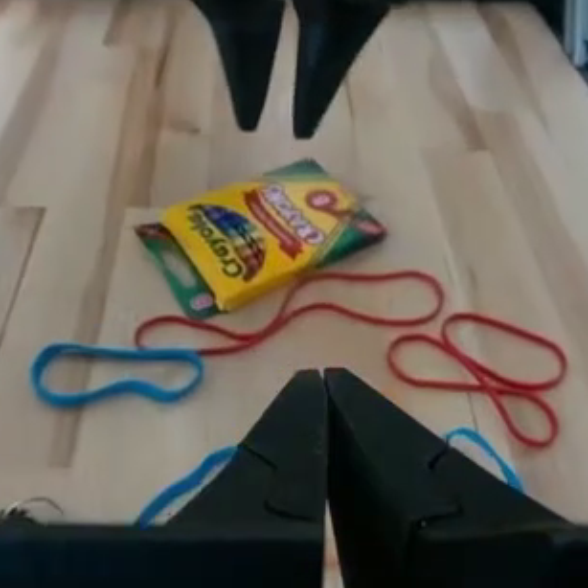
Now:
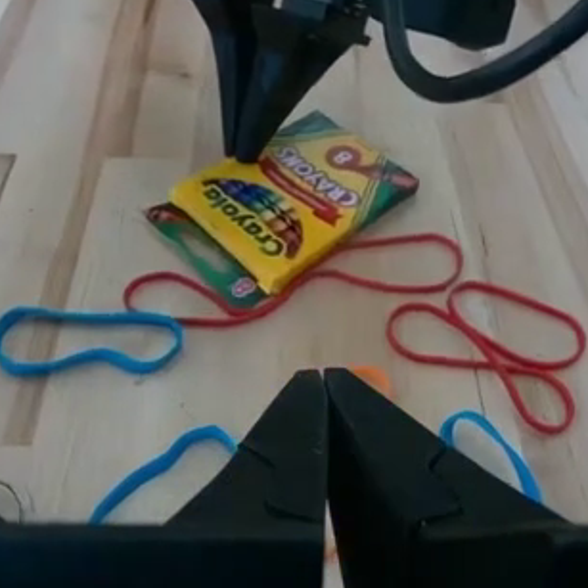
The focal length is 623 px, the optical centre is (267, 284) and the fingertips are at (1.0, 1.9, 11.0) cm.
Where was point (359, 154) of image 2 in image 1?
[336, 199]
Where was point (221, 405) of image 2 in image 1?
[239, 428]
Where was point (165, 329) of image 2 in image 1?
[187, 362]
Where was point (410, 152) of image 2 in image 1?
[387, 201]
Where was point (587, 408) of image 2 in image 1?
[569, 425]
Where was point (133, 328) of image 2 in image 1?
[158, 362]
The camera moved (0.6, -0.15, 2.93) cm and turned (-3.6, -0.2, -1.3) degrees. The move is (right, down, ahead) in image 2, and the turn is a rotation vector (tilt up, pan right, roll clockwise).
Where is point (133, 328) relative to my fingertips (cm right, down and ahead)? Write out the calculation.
Match in image 1: (158, 362)
Lens distortion: small
Corrected for the turn = (158, 362) rotated by (3.6, 0.2, 1.3) degrees = (160, 320)
Parallax in x = 160 - 133 = 27 px
Pixels from centre = 160 - 267 = -107 px
Depth = (focal length · move right - pixels from centre · move ahead) / parallax = (623 · 0.6 - (-107) · 2.93) / 27 = (373.8 - (-313.51)) / 27 = 687.31 / 27 = 25.5 cm
Right of the camera = (x - centre x) · depth / focal length = (133 - 267) · 25.5 / 623 = -5.5 cm
Down from the camera = (y - centre y) · depth / focal length = (328 - 284) · 25.5 / 623 = 1.8 cm
Offset = (right, down, depth) - fingertips = (-5.5, 1.8, 25.5) - (1.0, 1.9, 11.0) = (-6.5, -0.1, 14.5) cm
Would closing now pinch that exact spot? no
